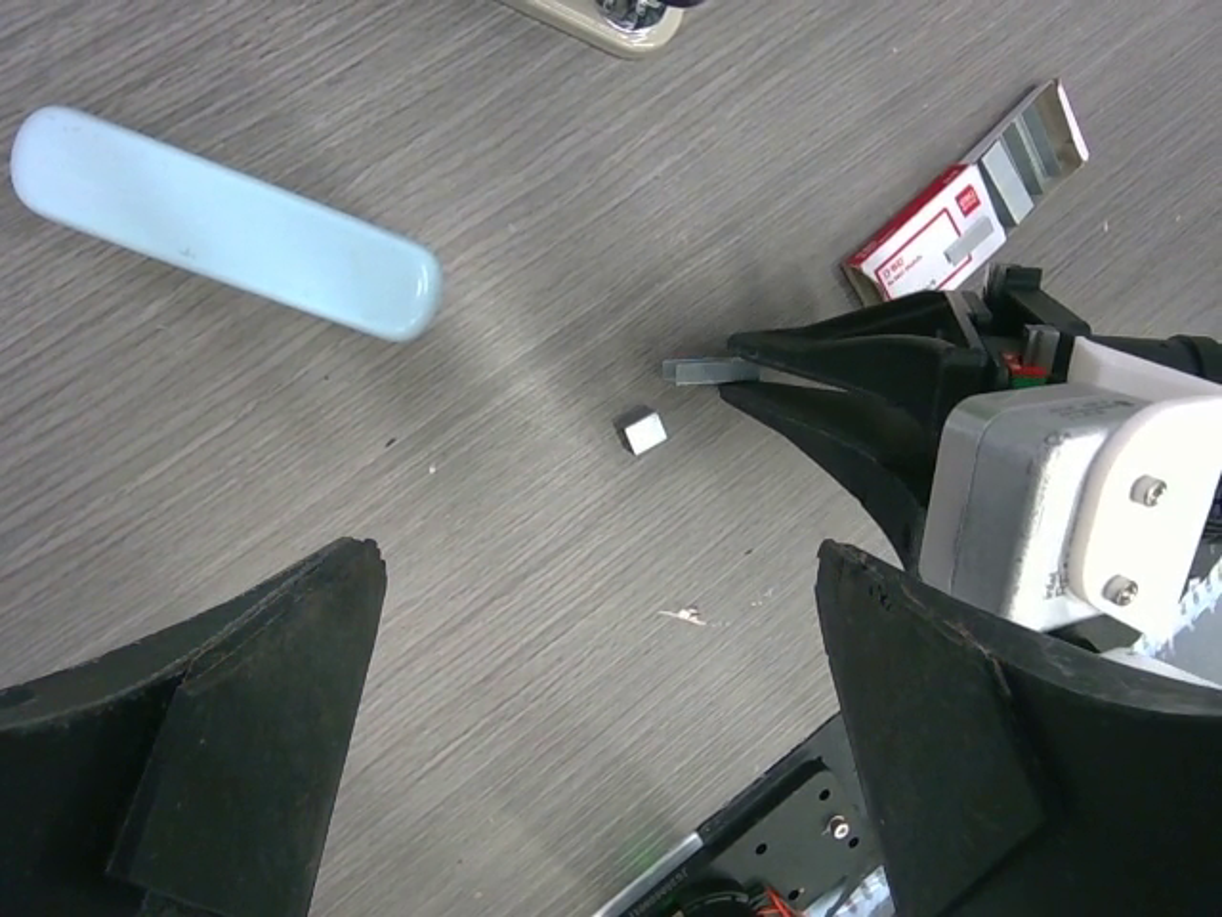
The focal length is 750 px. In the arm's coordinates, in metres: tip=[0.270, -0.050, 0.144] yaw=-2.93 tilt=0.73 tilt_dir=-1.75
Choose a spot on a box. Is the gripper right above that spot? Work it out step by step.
Box: pixel (940, 239)
Going straight down, the gripper lands at: (479, 440)
Gap right in the image ~ 0.189 m
Gap up in the image ~ 0.075 m
Image right, in the arm's axes = (cos(yaw), sin(yaw)) = (cos(-2.93), sin(-2.93)) = (-0.978, -0.210)
Image up, in the arm's axes = (-sin(yaw), cos(yaw)) = (0.210, -0.978)
Move = gap right * image right + gap up * image up = 0.189 * (-0.978, -0.210) + 0.075 * (0.210, -0.978) = (-0.169, -0.113) m
Target = tip + move = (0.270, -0.050) + (-0.169, -0.113) = (0.101, -0.163) m
Distance to move = sqrt((-0.169)**2 + (-0.113)**2) = 0.203 m
Lined up (within 0.02 m)? 0.203 >= 0.02, so no
